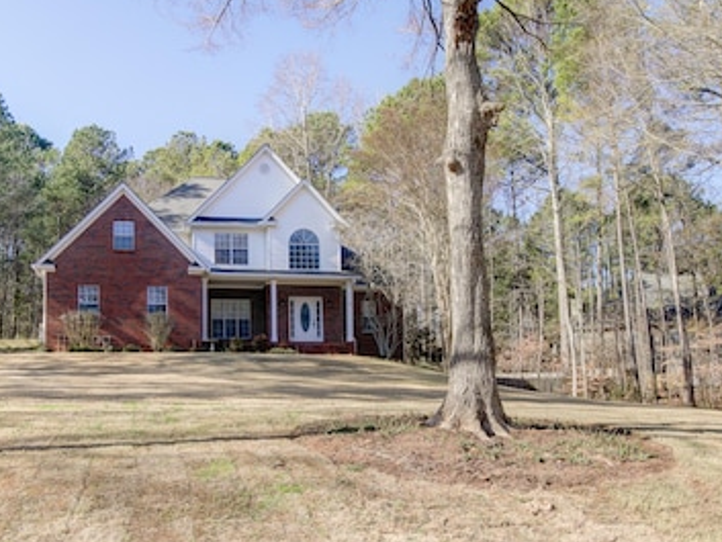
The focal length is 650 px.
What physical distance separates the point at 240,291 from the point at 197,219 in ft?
10.5

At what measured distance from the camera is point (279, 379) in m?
13.8

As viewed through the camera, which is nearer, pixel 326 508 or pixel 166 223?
pixel 326 508

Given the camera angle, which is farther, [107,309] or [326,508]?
[107,309]

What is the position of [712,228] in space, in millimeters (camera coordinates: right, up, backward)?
(13329, 1567, -27855)

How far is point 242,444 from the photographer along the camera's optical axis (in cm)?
590

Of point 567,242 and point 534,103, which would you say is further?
point 567,242

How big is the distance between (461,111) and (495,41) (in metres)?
19.0

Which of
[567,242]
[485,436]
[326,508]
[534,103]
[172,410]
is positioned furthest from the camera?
[567,242]

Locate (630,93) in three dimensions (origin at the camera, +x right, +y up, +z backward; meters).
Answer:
(5.64, 3.78, -15.33)

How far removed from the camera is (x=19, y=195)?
3192 cm

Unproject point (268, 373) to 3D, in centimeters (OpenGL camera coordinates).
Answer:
(-222, -243, -1505)

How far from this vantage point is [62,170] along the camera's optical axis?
36.6m

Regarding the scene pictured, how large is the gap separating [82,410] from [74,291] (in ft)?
45.9

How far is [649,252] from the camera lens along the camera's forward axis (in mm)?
30286

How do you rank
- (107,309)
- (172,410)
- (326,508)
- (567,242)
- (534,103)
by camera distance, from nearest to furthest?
(326,508) → (172,410) → (107,309) → (534,103) → (567,242)

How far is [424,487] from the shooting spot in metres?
4.92

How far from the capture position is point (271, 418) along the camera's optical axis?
7.57m

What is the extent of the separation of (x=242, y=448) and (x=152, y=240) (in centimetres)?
1711

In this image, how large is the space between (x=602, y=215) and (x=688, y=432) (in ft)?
72.9

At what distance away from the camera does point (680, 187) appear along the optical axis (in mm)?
26092

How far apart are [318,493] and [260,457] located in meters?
1.03

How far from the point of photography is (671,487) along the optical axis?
5229 mm
